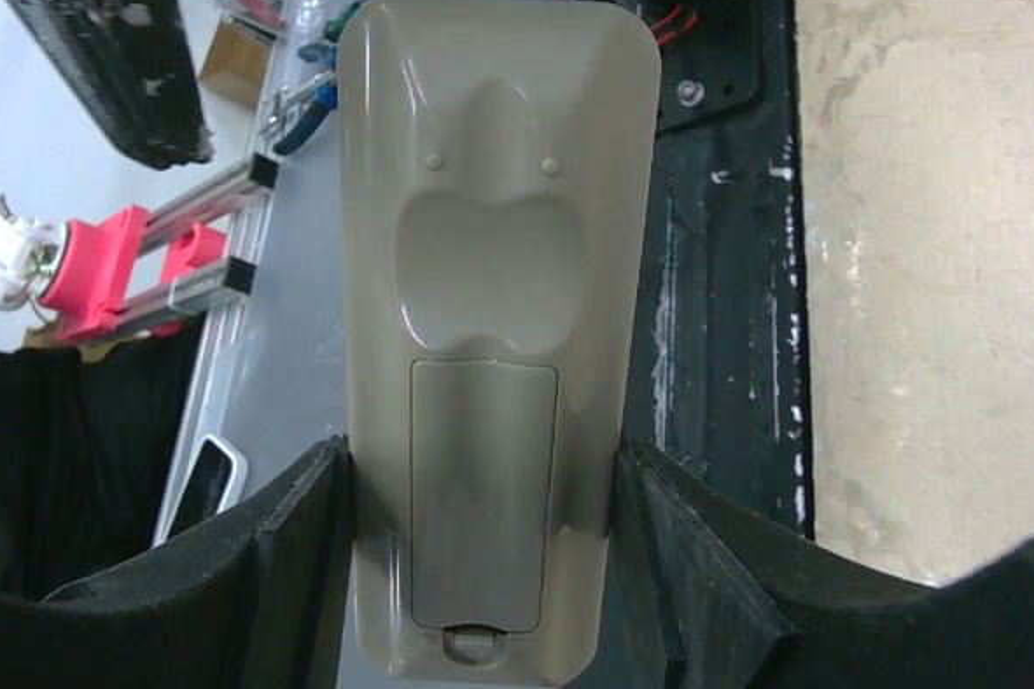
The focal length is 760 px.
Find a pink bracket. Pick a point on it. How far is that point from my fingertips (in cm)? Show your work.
Where the fingertips would meet: at (487, 414), depth ~ 14.8 cm
Pink bracket: at (118, 270), depth ~ 85.8 cm
Forward = object depth - fingertip depth = 85.8 - 14.8 = 71.0 cm
Right of the fingertips ~ -42.8 cm
Down from the fingertips ~ -3.7 cm
Distance = sqrt(forward**2 + right**2 + down**2) = sqrt(71.0**2 + (-42.8)**2 + (-3.7)**2) = 83.0 cm
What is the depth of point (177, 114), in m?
0.115
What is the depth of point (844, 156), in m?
0.329
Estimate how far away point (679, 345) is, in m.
0.354
